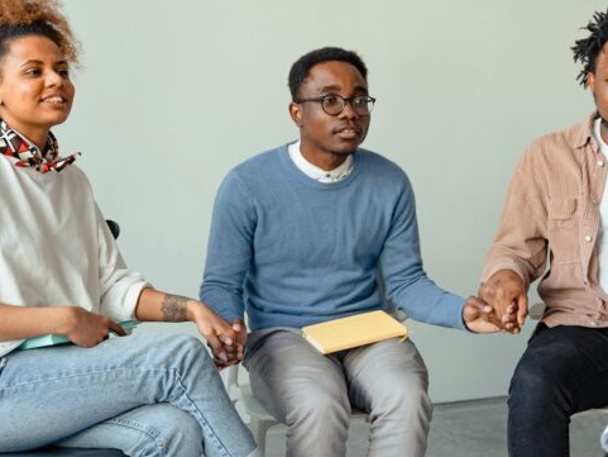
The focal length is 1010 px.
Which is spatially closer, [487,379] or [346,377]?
[346,377]

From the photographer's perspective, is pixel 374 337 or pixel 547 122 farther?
pixel 547 122

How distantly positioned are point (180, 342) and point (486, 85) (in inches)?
80.6

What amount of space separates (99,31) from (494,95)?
1457 mm

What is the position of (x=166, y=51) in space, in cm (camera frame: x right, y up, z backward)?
(-45, 58, -336)

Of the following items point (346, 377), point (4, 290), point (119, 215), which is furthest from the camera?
point (119, 215)

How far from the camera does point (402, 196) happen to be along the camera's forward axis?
9.08 feet

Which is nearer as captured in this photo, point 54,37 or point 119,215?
point 54,37

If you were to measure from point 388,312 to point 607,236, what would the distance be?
0.63m

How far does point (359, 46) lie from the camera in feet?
11.7

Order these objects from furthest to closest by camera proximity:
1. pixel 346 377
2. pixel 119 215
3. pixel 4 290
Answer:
pixel 119 215 > pixel 346 377 > pixel 4 290

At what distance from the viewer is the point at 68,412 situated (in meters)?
1.99

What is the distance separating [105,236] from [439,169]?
1.62 metres

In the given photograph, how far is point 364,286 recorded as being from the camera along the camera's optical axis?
273 cm

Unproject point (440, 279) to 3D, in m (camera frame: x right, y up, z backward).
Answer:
(0.52, -0.19, -3.79)

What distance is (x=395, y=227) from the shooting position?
277 centimetres

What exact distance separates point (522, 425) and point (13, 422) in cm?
111

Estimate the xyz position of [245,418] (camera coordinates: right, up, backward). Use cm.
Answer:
(-19, -63, -336)

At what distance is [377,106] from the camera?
3624mm

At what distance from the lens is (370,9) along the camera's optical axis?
3.56 metres

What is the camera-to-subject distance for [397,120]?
3649 millimetres

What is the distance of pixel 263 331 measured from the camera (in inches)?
103

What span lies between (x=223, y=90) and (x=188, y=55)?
163 millimetres
